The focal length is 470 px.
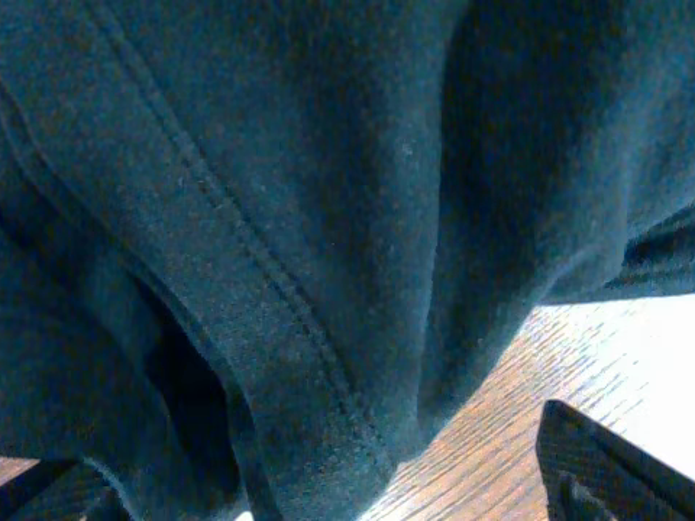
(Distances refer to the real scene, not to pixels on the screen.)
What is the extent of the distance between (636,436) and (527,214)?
11.9 cm

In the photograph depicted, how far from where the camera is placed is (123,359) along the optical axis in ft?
0.297

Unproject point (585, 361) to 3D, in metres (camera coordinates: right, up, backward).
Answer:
(0.077, -0.032, -0.150)

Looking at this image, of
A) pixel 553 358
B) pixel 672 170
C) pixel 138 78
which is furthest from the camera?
pixel 553 358

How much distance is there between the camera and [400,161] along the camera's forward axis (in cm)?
9.0

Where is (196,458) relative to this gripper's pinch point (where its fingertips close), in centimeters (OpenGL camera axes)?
(-3.3, -0.9, -0.7)

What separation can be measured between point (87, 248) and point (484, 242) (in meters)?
0.079

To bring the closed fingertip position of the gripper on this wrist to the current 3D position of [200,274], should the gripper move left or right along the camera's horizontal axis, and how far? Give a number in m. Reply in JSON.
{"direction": "left", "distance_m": 0.027}

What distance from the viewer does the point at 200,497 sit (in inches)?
4.01

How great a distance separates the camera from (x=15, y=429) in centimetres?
7.8

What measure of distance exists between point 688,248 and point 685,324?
42mm

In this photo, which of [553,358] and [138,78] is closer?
[138,78]

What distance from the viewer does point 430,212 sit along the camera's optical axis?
0.313 feet

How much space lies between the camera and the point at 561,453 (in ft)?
0.278

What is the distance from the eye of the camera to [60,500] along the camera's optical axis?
2.56 inches

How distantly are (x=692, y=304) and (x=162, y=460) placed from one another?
6.33 inches

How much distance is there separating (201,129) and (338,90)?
0.085 feet

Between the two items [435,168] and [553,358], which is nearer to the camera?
[435,168]

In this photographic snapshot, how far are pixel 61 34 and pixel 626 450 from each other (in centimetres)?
11.6

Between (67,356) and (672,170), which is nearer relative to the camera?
(67,356)

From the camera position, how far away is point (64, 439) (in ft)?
0.253

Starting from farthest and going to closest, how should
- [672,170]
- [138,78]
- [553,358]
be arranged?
[553,358], [672,170], [138,78]

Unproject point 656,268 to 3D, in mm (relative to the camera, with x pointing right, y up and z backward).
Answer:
(83, -2, -124)

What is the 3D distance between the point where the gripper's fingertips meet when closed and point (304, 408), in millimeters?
10

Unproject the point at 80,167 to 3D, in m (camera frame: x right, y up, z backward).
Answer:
(-0.047, 0.017, -0.083)

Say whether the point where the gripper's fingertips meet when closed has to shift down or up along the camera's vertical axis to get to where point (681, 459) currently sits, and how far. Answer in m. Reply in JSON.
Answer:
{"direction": "down", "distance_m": 0.040}

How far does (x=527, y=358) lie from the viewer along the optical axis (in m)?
0.146
